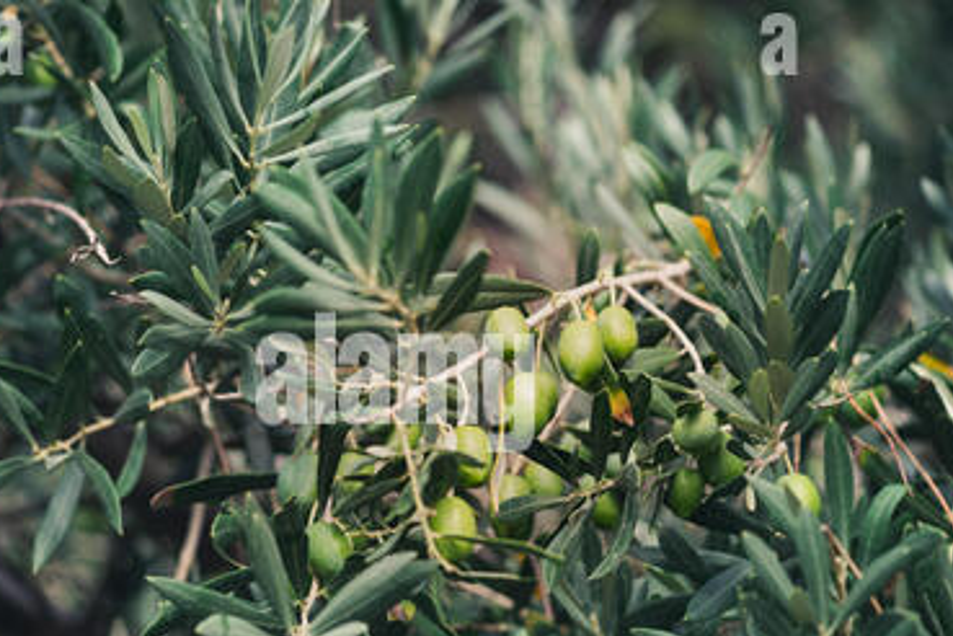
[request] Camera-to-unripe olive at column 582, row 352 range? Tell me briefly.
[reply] Approximately 45.9 centimeters.
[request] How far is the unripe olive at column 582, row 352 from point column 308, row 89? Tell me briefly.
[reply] Roughly 12.1 centimeters in a straight line.
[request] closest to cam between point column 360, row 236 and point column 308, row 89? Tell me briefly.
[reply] Point column 360, row 236, it seems.
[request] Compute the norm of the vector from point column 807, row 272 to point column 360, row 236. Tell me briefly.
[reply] Close to 14.5 centimeters.
